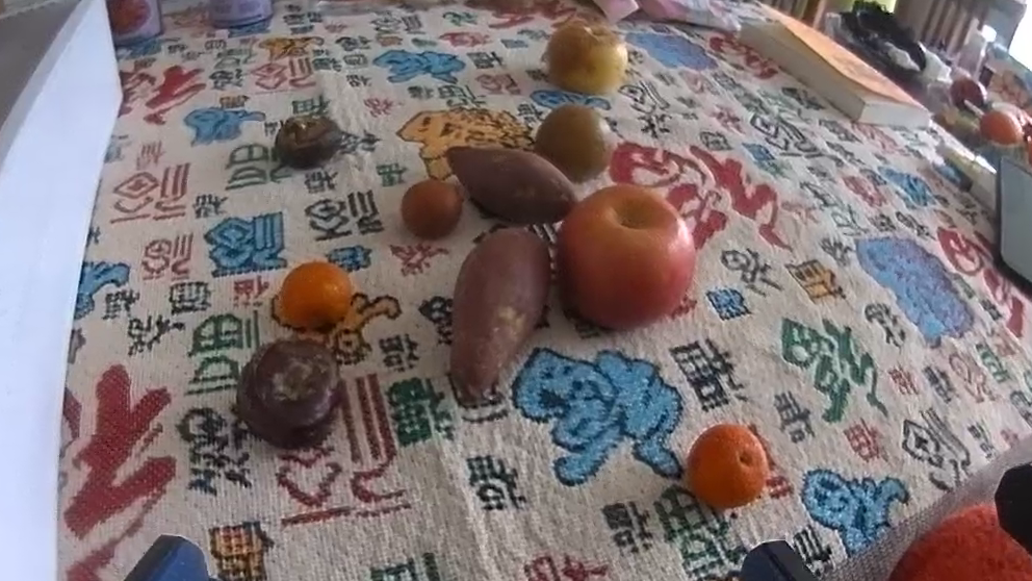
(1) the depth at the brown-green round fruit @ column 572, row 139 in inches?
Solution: 14.4 inches
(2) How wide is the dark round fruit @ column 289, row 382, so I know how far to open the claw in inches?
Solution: 1.6 inches
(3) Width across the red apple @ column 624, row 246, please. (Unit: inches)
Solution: 2.5 inches
